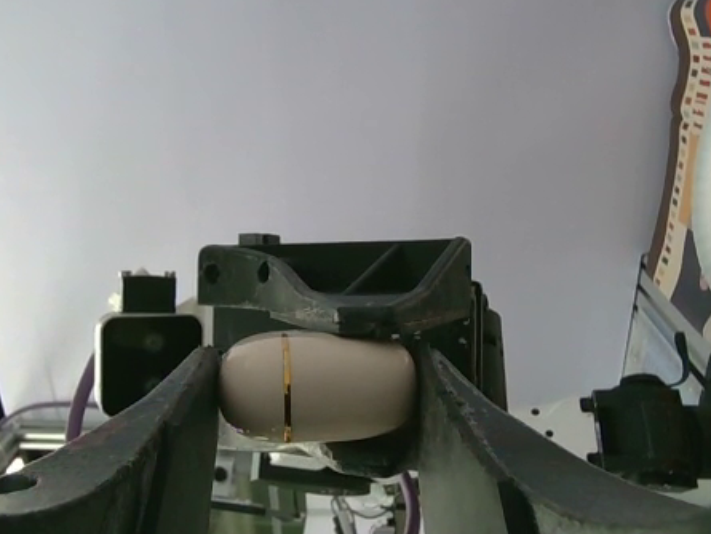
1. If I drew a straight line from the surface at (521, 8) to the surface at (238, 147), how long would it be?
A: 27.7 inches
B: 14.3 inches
B
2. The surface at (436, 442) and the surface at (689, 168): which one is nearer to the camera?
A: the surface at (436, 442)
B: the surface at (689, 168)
A
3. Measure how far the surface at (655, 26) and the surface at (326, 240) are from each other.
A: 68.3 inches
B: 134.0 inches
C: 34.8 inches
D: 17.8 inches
D
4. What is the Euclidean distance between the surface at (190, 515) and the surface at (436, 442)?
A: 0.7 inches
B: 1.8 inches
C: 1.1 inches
B
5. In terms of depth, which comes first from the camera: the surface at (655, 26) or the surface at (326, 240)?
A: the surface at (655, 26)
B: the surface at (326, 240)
A
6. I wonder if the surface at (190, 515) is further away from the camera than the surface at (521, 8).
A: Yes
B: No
B
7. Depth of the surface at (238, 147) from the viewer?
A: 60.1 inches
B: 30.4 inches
B
